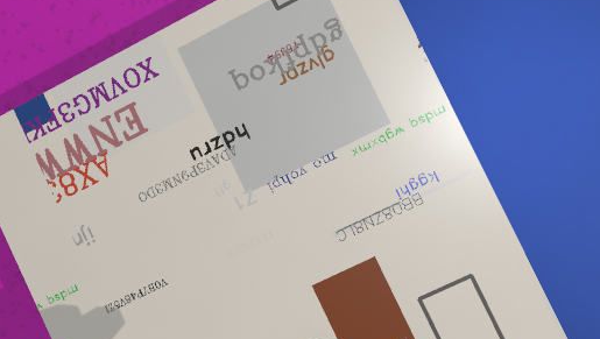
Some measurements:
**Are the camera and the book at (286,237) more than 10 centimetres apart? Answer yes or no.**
Yes.

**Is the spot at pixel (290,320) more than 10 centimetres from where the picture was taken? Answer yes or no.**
Yes.

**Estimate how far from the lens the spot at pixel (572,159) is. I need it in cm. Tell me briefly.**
20.2 centimetres or so.

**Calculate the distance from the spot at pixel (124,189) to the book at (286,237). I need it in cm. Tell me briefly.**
~4.5 centimetres

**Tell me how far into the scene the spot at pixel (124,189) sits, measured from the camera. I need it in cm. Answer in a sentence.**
That's 19.3 centimetres.

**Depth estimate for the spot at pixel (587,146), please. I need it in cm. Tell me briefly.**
Somewhere near 20.2 centimetres.

